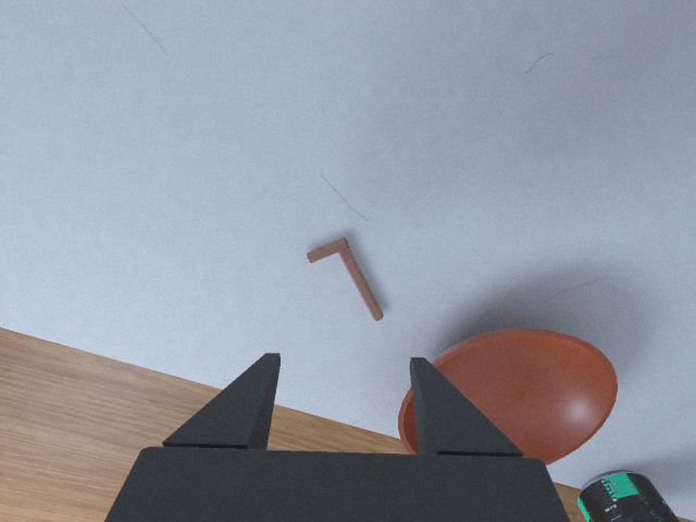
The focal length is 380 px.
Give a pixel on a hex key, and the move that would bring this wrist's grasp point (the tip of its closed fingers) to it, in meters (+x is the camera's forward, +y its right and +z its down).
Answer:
[352,270], offset (0.032, 0.003, -0.034)

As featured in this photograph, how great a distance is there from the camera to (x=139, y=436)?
23.8 centimetres

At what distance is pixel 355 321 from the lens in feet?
0.650

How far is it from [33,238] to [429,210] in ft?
0.585

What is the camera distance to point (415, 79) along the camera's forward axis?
143 mm

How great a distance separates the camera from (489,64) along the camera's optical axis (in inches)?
5.55

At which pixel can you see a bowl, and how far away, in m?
(527, 388), 0.222 m

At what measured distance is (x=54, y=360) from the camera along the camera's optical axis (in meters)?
0.205

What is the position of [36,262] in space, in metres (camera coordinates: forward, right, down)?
(0.175, -0.145, 0.001)

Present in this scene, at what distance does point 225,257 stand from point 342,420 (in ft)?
0.426

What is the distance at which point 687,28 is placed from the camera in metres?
0.138

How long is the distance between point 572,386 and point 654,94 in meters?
0.151

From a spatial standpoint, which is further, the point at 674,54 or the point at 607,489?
the point at 607,489

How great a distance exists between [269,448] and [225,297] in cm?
12.2

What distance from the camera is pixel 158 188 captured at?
0.160 m

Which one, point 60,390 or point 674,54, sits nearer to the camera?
point 674,54

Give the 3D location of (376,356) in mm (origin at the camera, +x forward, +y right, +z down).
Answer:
(211, 16, 53)

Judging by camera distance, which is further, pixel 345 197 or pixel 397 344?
pixel 397 344

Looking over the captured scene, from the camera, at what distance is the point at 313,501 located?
0.080m
